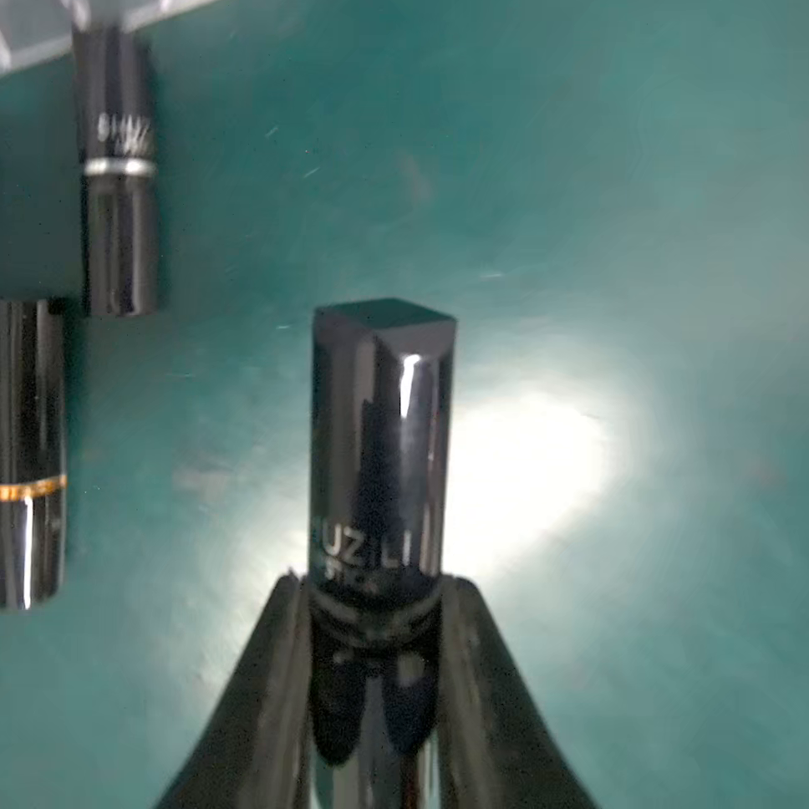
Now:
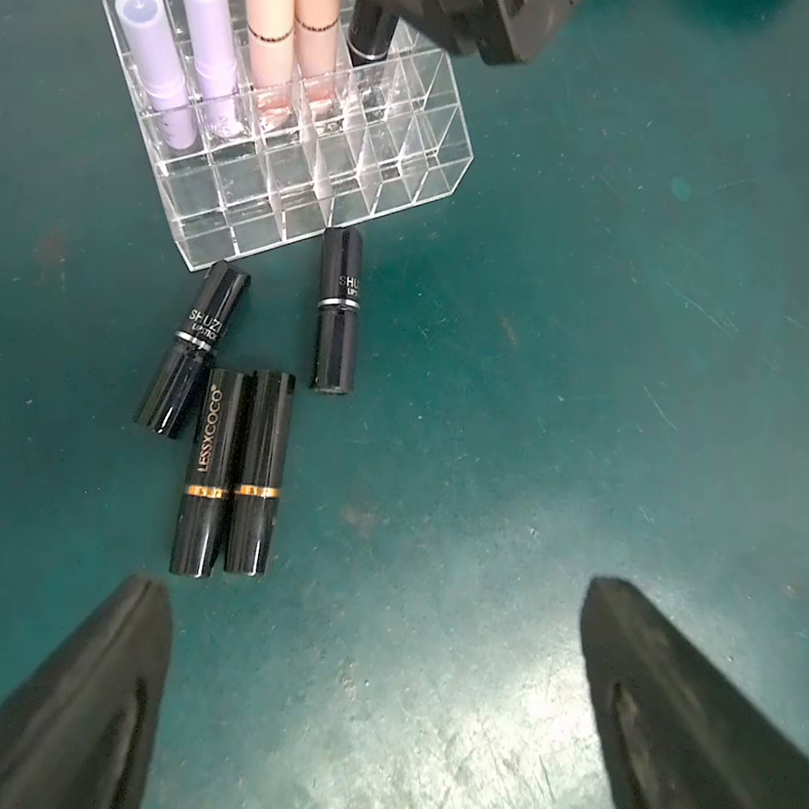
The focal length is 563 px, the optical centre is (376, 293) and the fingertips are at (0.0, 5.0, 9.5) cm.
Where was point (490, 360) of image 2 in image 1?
[387, 229]
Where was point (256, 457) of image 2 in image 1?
[6, 440]
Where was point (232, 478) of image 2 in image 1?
out of view
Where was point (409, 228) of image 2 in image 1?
[244, 18]
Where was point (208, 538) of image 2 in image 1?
out of view
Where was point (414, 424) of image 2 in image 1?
[273, 338]
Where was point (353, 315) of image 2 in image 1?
[141, 186]
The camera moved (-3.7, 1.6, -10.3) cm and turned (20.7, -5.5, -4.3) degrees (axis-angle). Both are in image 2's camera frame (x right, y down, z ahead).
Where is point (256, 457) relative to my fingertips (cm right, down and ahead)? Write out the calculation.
Same point in image 1: (6, 440)
Lens distortion: small
Without the rotation = (6, 440) rotated by (-20.7, 5.5, 4.3) degrees = (8, 641)
Parallax in x = 8 − 256 = -248 px
Pixels from centre = 8 − 376 = -368 px
Depth = (focal length × move right − pixels from centre × move ahead) ÷ parallax = (563 × (-3.7) − (-368) × (-10.3)) ÷ (-248) = (-2083.1 − 3790.4) ÷ (-248) = -5873.5 ÷ (-248) = 23.7 cm
Right of the camera ≈ -5.0 cm
Down from the camera ≈ 6.5 cm
Offset = (right, down, depth) − fingertips = (-5.0, 6.5, 23.7) − (0.0, 5.0, 9.5) = (-5.0, 1.5, 14.2) cm
If I closed now, would that point be between the fingertips? no
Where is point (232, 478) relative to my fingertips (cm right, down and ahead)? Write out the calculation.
Same point in image 1: out of view, so can't triangulate
Estimated depth ≈ 23.9 cm
Right of the camera ≈ -6.1 cm
Down from the camera ≈ 7.4 cm
Offset = (right, down, depth) − fingertips = (-6.1, 7.4, 23.9) − (0.0, 5.0, 9.5) = (-6.1, 2.4, 14.4) cm
If I closed now, would that point be between the fingertips? no
